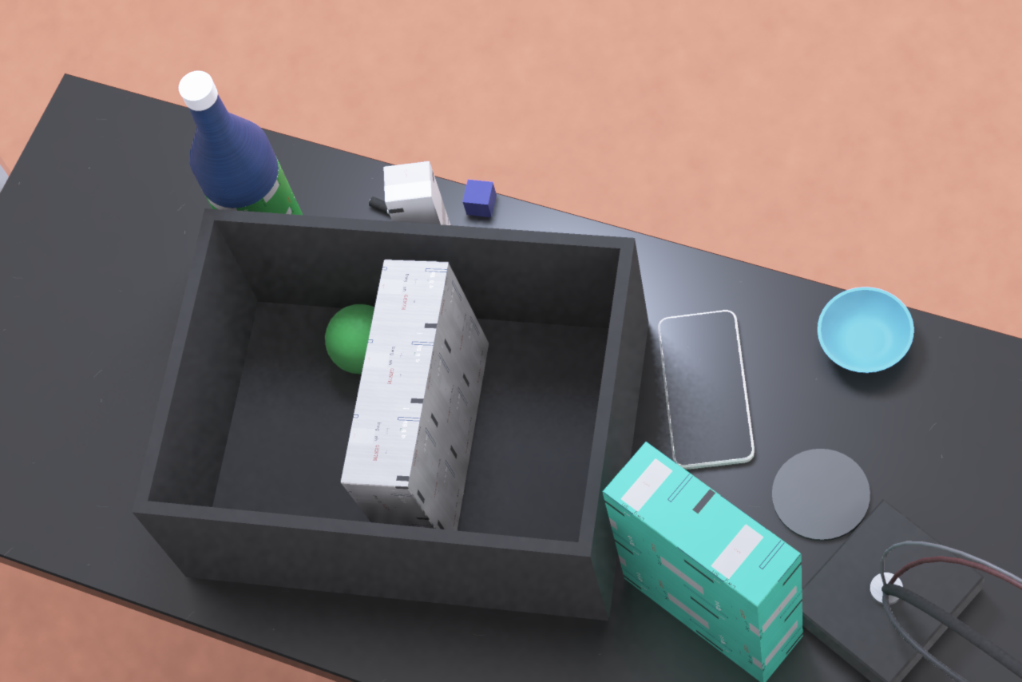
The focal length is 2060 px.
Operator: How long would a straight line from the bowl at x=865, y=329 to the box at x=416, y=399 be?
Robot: Roughly 0.45 m.
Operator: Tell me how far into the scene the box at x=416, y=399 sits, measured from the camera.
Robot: 1.78 m.
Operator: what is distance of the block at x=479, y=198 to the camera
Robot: Its depth is about 2.03 m.
